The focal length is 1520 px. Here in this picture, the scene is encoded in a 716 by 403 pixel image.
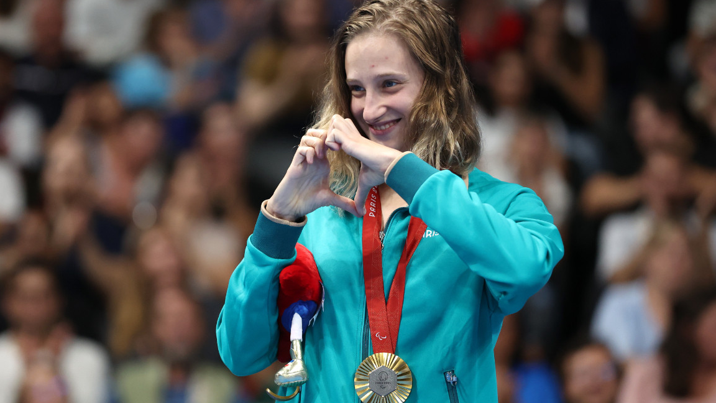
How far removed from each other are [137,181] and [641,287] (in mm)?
4027

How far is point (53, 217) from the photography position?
11100mm

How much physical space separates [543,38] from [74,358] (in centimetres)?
395

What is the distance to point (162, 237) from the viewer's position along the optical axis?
427 inches

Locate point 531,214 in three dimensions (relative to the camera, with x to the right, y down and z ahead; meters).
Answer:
(0.41, 0.03, 3.59)

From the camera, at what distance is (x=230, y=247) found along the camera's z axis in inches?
424

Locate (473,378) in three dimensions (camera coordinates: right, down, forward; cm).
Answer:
(27, 41, 352)

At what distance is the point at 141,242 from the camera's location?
1087 centimetres

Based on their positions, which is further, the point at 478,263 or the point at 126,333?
the point at 126,333

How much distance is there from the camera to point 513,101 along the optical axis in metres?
10.7

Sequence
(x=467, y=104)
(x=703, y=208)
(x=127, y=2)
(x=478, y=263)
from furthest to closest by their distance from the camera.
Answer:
(x=127, y=2), (x=703, y=208), (x=467, y=104), (x=478, y=263)

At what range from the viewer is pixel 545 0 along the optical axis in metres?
10.9

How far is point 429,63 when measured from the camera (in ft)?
12.2

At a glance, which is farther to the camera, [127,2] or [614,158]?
[127,2]

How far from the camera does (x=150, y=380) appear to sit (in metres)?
10.2

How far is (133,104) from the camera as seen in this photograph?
11.8 metres

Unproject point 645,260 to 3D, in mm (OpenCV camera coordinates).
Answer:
(1823, 373, 9617)

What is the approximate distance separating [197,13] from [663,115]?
404 cm

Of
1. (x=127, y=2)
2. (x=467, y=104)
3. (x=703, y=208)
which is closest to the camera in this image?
(x=467, y=104)

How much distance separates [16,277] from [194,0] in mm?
2975

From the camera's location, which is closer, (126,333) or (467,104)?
(467,104)

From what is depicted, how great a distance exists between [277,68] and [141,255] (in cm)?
175

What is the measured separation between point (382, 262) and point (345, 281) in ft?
0.33
